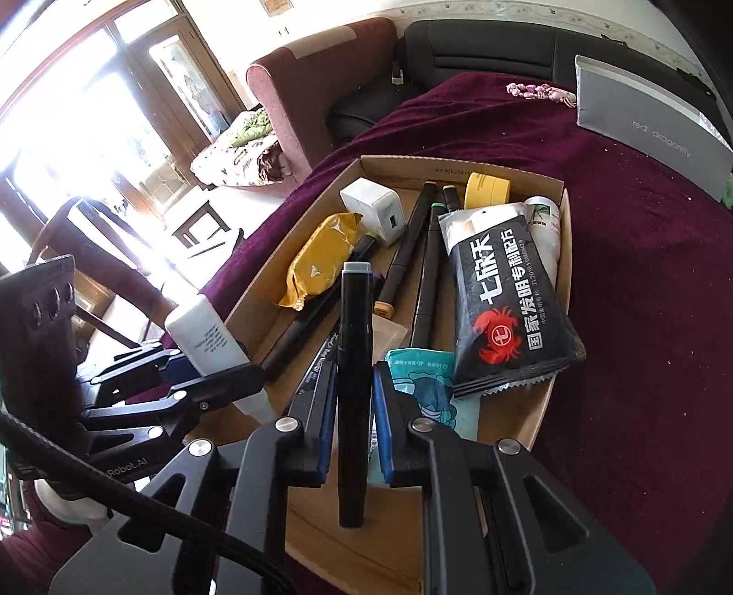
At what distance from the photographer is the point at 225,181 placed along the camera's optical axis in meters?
1.897

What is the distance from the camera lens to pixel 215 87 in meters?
2.058

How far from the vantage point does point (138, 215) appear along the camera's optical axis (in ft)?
7.017

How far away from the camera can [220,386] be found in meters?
0.127

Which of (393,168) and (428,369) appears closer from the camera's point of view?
(428,369)

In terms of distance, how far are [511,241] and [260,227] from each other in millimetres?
258

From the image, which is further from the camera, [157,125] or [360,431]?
[157,125]

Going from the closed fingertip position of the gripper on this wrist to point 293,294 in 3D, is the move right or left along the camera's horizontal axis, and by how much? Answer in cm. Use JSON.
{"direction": "left", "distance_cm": 4.0}

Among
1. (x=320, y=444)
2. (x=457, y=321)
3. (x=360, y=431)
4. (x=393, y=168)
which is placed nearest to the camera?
(x=320, y=444)

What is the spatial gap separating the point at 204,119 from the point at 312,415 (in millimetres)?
3268

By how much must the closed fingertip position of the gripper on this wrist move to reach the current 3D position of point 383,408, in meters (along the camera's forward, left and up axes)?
(-0.044, -0.009, 0.002)

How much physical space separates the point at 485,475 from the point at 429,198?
21.6 centimetres

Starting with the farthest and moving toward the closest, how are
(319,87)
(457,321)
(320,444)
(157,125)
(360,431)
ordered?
(157,125), (319,87), (457,321), (360,431), (320,444)

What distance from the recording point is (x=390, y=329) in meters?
0.171

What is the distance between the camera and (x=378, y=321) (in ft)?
0.576

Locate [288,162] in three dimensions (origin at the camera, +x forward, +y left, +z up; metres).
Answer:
(1.307, 0.328, 0.714)

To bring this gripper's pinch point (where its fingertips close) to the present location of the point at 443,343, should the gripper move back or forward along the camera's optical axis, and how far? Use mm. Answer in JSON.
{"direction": "forward", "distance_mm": 39}

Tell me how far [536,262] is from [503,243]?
0.075ft

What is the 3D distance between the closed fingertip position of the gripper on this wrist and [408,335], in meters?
0.057

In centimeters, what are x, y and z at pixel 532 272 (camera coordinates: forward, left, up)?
(11.7, -8.8, 1.4)

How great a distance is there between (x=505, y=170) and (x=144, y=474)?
0.292 meters

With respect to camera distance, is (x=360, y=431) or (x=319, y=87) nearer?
(x=360, y=431)

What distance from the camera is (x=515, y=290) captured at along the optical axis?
12.1 centimetres

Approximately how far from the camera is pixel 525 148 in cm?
24.8

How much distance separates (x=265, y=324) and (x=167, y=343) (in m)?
0.121

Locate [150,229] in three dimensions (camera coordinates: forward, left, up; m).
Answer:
(2.294, 2.086, 0.738)

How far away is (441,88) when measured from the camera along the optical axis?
39.7cm
